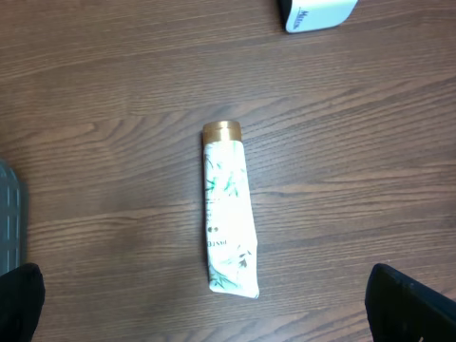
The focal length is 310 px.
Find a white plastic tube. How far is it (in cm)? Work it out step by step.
Position in the image: (230, 223)
Edges: (227, 121), (233, 294)
Size in pixels = √((233 - 227)² + (294 - 121)²) = 173 px
Real size ≈ 20.3 cm
Depth = focal length · real size / size in pixels = 310 · 20.3 / 173 = 36.4 cm
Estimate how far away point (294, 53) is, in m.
0.430
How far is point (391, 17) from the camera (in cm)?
44.2
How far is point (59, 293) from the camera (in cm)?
38.3
